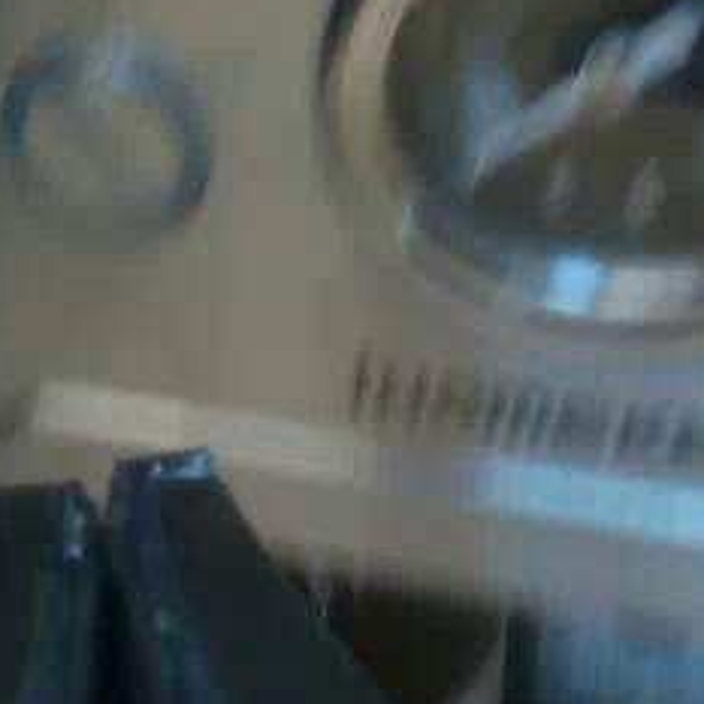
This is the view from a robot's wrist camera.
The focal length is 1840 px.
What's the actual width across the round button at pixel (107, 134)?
I'd say 2.0 centimeters.
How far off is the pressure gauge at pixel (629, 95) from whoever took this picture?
About 15.4 centimeters from the camera.
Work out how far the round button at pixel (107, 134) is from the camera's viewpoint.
Close to 17.1 centimeters.
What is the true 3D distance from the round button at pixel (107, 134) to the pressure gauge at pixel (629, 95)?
Close to 4.7 centimeters.
